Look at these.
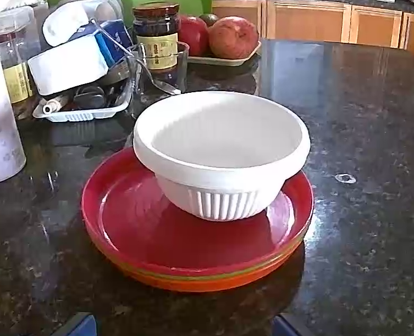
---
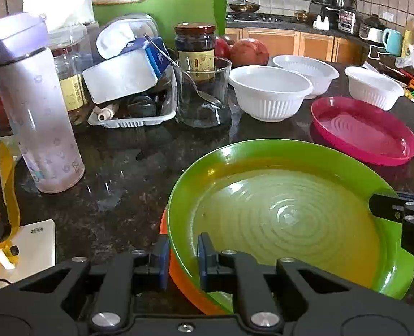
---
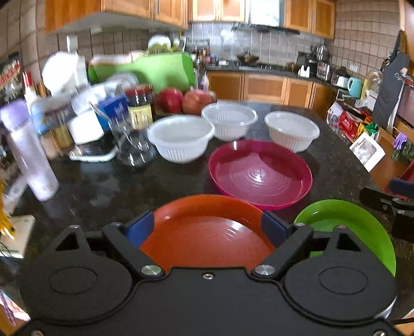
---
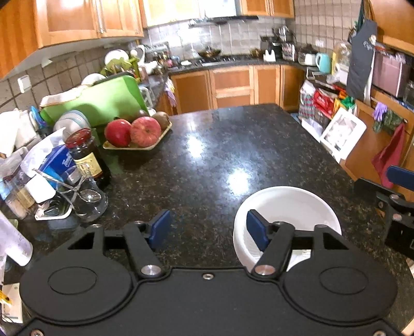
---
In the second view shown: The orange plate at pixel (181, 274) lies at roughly 5.8 inches from the camera.
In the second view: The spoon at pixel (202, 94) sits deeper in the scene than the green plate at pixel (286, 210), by 6.5 inches.
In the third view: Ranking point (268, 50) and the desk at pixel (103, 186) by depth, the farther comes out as point (268, 50).
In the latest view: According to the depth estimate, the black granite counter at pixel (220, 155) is 17.0 inches from the camera.
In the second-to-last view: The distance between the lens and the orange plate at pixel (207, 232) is 9.5 inches.
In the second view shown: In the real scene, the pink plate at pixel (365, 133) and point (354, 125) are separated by 1.0 inches, point to point.
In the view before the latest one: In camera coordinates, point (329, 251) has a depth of 2.5 inches.
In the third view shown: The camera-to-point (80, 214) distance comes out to 10.2 inches.
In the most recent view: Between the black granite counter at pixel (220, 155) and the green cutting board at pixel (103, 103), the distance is 17.3 inches.
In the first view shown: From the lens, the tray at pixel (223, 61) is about 26.6 inches away.
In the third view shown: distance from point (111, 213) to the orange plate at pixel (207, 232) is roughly 5.9 inches
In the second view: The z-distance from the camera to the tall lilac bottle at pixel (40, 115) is 8.6 inches.
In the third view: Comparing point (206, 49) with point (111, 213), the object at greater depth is point (206, 49).
